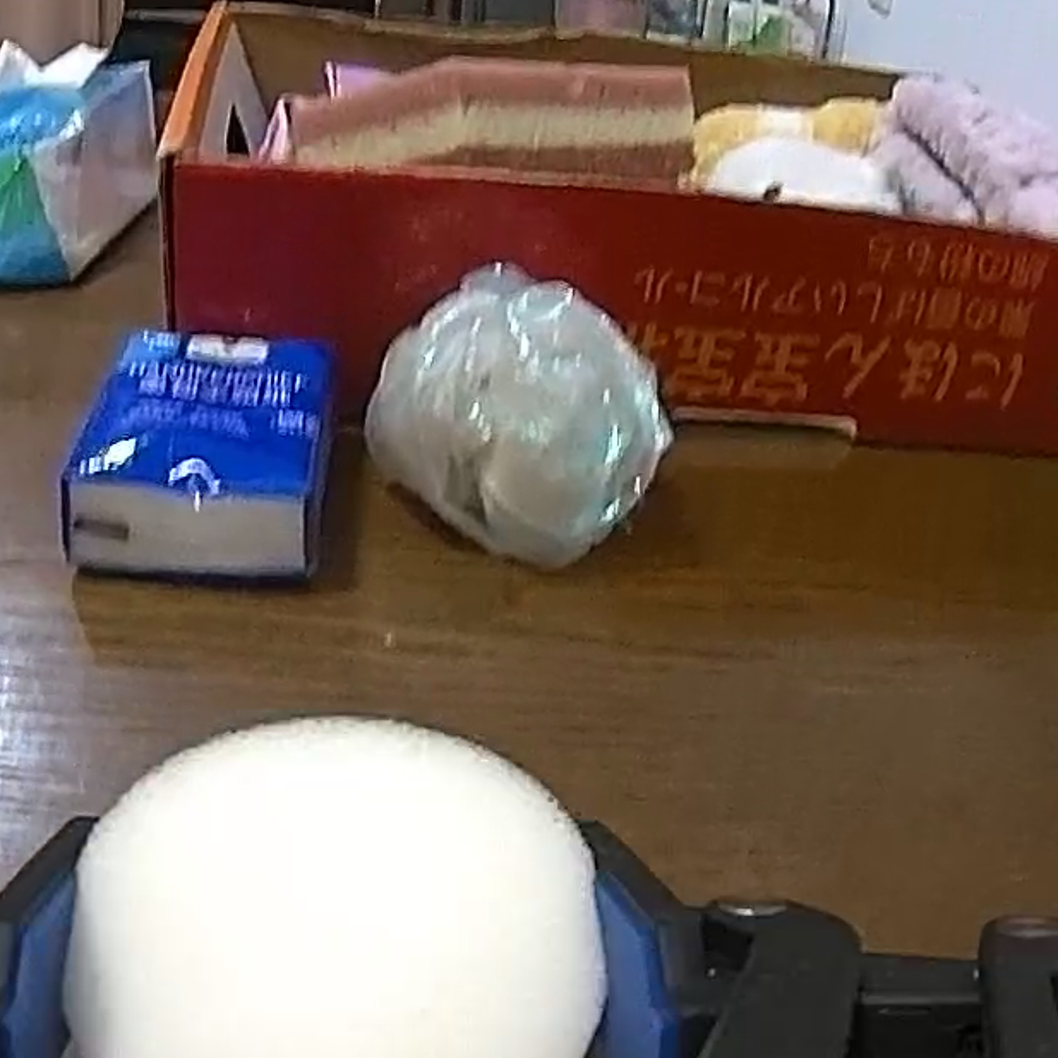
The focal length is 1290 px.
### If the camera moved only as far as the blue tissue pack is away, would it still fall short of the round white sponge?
no

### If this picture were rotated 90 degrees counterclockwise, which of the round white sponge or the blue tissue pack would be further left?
the blue tissue pack

